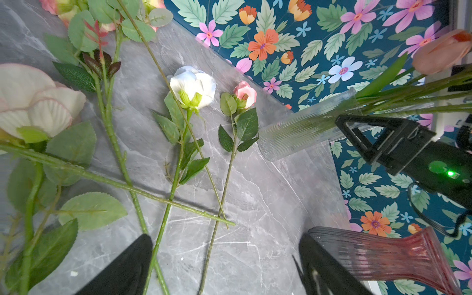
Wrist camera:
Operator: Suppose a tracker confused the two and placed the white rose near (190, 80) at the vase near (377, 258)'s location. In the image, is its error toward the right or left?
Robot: Right.
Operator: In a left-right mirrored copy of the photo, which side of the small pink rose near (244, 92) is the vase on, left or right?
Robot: Left.
